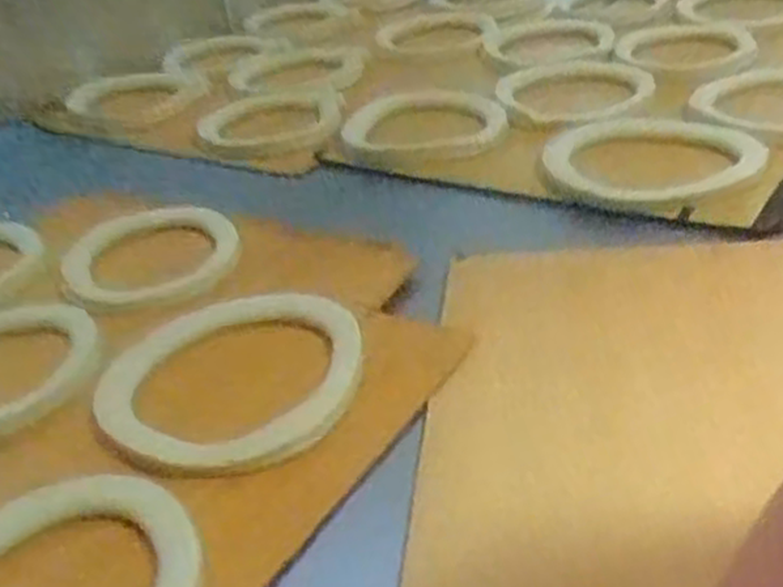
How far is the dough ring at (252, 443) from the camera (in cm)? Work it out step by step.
Opposite edges: (96, 425), (363, 349)
Physical span ≈ 18.3 cm
Span in the image = √((363 − 96)² + (425 − 349)²) = 278 px
Focal length ≈ 910 px
Depth = focal length × physical span ÷ span in the image = 910 × 18.3 ÷ 278 = 59.9 cm
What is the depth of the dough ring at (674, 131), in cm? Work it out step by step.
Opposite edges: (540, 163), (767, 163)
Physical span ≈ 20.5 cm
Span in the image = 767 − 540 = 227 px
Depth = focal length × physical span ÷ span in the image = 910 × 20.5 ÷ 227 = 82.2 cm
